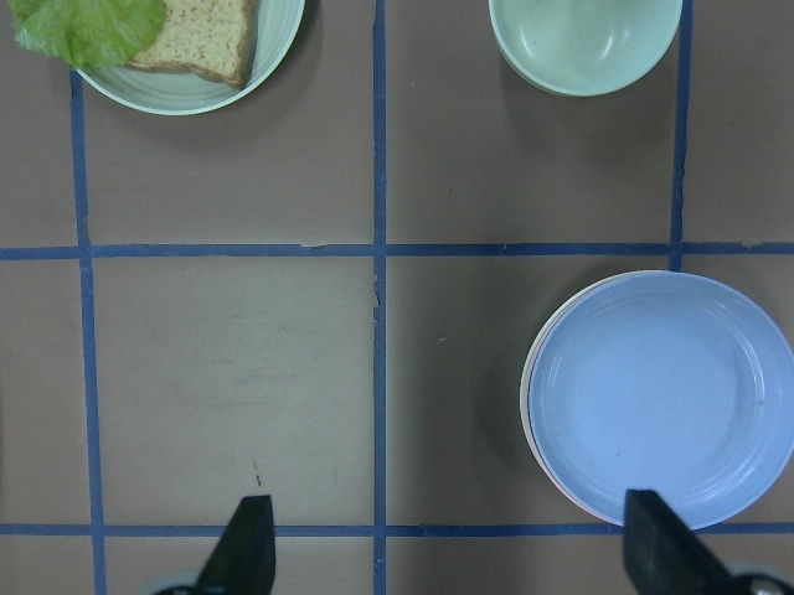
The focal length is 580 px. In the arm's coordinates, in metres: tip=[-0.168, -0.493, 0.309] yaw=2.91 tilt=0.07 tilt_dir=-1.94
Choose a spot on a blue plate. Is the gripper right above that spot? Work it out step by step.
Blue plate: at (660, 391)
Going straight down, the gripper lands at: (415, 351)
Gap right in the picture ≈ 0.203 m
Gap up in the picture ≈ -0.038 m
Picture right, in the arm's axes = (cos(yaw), sin(yaw)) = (cos(2.91), sin(2.91)) = (-0.973, 0.230)
Picture up, in the arm's axes = (-sin(yaw), cos(yaw)) = (-0.230, -0.973)
Move = gap right · picture right + gap up · picture up = 0.203 · (-0.973, 0.230) + (-0.038) · (-0.230, -0.973) = (-0.189, 0.084) m
Goal = tip + move = (-0.168, -0.493) + (-0.189, 0.084) = (-0.357, -0.409) m
Distance to move = √((-0.189)² + 0.084²) = 0.207 m
Lined up (within 0.02 m)? 0.207 ≥ 0.02, so no
